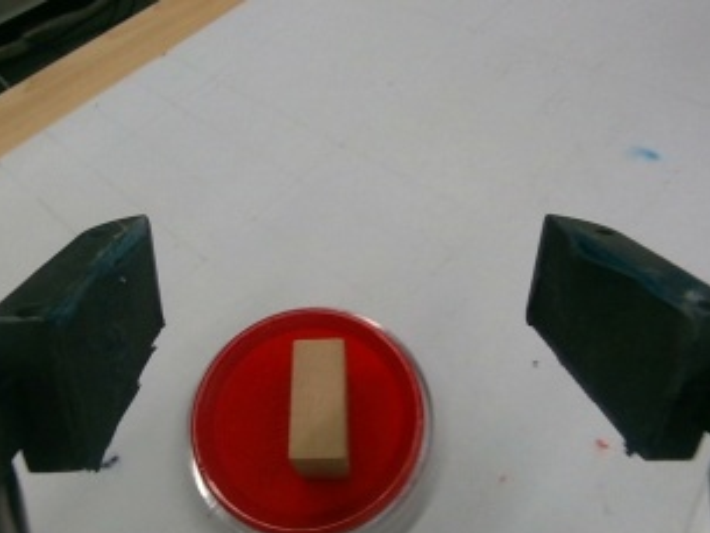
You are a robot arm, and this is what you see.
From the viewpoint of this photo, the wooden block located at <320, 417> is 13.7cm away.
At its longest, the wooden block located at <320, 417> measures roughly 3.9cm.
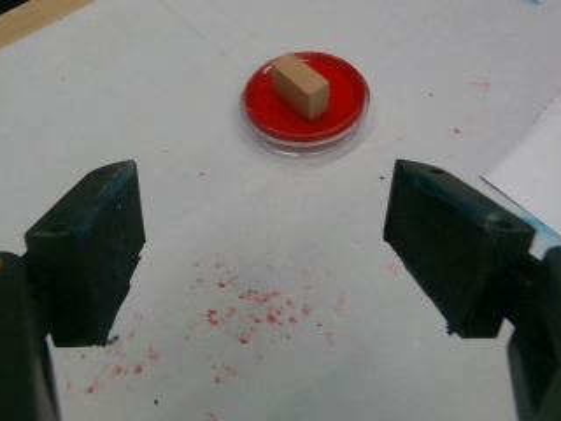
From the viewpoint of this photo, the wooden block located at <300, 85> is 21.1cm away.
